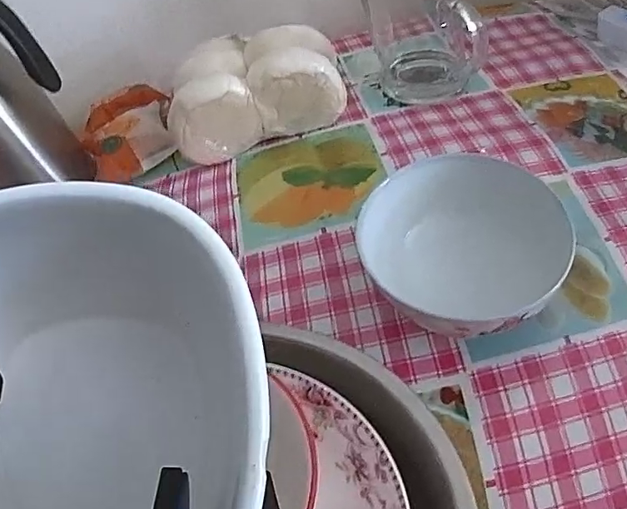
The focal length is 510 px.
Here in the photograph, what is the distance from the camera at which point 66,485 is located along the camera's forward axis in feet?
0.411

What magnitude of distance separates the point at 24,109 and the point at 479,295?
0.399 m

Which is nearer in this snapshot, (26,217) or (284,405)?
(26,217)

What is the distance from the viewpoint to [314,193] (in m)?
0.370

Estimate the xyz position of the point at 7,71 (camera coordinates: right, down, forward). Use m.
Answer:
(-0.258, -0.177, 0.379)

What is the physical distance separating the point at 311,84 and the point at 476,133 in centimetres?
13.1

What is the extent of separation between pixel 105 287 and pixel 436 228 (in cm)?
19.6

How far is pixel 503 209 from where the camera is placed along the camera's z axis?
0.274m

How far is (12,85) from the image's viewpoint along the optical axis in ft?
1.258

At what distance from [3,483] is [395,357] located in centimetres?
20.4

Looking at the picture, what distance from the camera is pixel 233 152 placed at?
42.0 cm

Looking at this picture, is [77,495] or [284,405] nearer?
[77,495]

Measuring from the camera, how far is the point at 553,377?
241mm

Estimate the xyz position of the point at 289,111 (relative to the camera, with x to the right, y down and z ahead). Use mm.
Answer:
(-16, -116, 405)

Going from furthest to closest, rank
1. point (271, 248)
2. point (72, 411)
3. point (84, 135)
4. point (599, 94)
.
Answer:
point (84, 135) > point (599, 94) > point (271, 248) > point (72, 411)

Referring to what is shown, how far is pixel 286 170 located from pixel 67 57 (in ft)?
1.110

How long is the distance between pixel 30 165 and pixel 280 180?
0.232 metres

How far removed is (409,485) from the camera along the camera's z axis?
177 mm

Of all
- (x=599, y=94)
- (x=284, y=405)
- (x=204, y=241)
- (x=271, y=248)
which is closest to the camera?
(x=204, y=241)

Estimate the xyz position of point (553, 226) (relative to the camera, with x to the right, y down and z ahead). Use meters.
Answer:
(0.126, -0.019, 0.247)

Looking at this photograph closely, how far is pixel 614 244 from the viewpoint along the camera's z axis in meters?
0.284

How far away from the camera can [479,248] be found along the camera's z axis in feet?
0.888
